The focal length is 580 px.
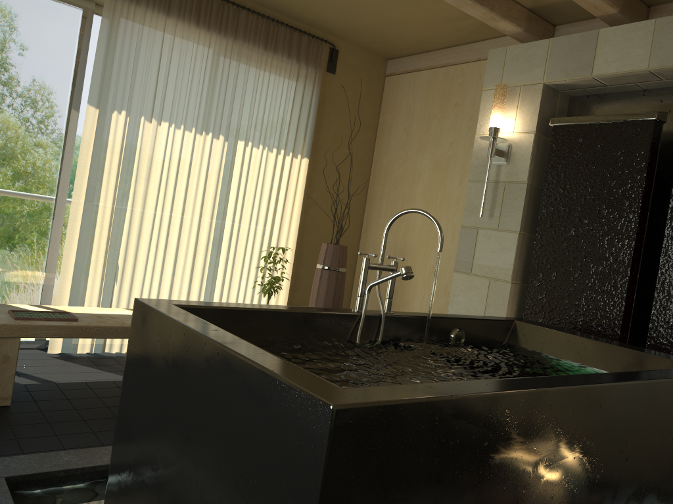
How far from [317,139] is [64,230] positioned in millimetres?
2056

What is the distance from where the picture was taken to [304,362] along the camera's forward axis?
6.05ft

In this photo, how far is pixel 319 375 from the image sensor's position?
1.71m

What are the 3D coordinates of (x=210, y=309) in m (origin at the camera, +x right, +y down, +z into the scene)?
(-0.42, 0.22, 1.96)

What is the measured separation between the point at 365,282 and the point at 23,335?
1.67m

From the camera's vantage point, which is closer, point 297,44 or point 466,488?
point 466,488

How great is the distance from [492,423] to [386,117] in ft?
13.4

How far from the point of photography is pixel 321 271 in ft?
13.5

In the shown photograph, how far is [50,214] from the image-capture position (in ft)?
12.5

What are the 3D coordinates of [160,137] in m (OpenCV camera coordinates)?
(-1.21, -0.73, 4.00)

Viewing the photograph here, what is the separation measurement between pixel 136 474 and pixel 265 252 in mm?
2960

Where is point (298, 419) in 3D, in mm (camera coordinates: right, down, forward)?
(-74, 341, 1129)

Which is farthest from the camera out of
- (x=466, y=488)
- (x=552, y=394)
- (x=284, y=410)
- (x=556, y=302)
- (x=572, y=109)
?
(x=572, y=109)

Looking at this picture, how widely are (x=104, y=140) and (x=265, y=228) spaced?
1354mm

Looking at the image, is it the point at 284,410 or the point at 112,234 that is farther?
the point at 112,234

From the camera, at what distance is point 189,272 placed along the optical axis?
4241 millimetres

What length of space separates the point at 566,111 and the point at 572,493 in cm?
274

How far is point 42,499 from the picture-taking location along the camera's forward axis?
198cm

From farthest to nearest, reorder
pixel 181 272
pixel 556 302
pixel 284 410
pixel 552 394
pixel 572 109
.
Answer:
1. pixel 181 272
2. pixel 572 109
3. pixel 556 302
4. pixel 552 394
5. pixel 284 410

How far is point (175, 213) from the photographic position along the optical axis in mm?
4103

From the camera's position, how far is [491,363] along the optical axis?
2330mm

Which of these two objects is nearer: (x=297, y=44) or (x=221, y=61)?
(x=221, y=61)

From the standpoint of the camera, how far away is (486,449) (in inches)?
53.1
